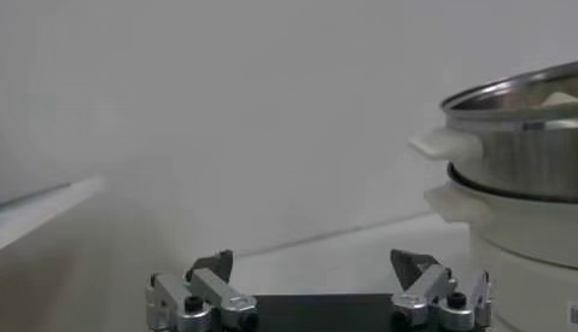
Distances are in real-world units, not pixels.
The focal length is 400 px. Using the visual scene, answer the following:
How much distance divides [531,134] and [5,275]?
866mm

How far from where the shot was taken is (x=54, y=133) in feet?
2.219

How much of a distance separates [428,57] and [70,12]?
1.935 feet

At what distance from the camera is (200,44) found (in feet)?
2.128

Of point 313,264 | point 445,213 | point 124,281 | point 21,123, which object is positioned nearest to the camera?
point 445,213

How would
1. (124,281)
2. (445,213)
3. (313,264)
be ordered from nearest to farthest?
1. (445,213)
2. (313,264)
3. (124,281)

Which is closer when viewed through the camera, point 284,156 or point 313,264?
point 313,264

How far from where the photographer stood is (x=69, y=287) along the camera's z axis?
740 mm

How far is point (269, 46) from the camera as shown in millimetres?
650

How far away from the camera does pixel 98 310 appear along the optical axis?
2.461 ft

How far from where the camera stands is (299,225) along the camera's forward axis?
0.711m

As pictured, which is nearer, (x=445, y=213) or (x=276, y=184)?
(x=445, y=213)

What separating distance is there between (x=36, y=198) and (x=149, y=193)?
17.4 centimetres

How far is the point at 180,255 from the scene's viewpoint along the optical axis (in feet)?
2.377

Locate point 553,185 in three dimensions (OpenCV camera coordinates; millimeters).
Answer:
(196, 14, 290)

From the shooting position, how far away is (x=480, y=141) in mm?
335

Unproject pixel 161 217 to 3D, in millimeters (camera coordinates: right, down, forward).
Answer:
(-228, 93, 710)

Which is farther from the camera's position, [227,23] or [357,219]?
[357,219]

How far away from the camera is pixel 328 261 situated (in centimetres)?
62.0

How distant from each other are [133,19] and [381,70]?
415 millimetres

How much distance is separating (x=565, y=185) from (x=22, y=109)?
0.765m

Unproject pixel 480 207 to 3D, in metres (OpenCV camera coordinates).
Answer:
(0.171, 0.036, 0.350)

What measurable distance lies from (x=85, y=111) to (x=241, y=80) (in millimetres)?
272
